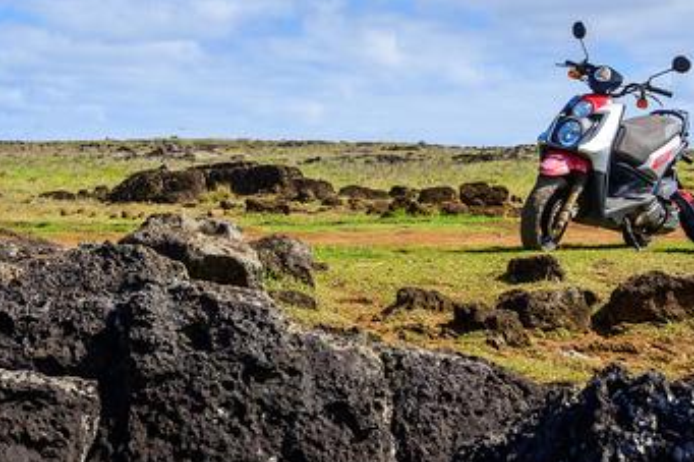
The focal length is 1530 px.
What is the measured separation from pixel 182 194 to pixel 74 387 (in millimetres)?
27570

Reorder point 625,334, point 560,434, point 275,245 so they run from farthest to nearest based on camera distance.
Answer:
1. point 275,245
2. point 625,334
3. point 560,434

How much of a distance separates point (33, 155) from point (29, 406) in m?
64.8

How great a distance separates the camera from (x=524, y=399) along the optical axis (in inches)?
222

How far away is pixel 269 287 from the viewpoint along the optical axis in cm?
1413

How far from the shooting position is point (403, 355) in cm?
566

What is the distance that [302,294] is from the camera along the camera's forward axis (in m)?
13.9

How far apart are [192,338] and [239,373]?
0.73 feet

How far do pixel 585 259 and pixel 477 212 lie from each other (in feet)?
30.4

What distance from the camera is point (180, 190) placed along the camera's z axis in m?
33.1

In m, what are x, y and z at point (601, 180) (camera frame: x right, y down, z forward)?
(3.18, -0.64, 19.13)

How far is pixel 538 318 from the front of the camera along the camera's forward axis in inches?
494

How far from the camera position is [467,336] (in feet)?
38.9

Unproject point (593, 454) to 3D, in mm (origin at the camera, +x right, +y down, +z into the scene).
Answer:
(569, 517, 3557)

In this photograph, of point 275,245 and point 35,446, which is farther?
point 275,245

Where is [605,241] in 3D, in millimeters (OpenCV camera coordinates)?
(3660, 144, 21683)

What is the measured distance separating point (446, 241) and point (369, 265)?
4158mm

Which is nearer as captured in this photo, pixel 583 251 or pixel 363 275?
pixel 363 275

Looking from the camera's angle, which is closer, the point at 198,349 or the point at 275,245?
the point at 198,349

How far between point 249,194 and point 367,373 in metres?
29.5

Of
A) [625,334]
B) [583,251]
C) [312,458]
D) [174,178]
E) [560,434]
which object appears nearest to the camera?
[560,434]

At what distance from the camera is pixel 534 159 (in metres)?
62.7

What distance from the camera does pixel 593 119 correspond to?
758 inches
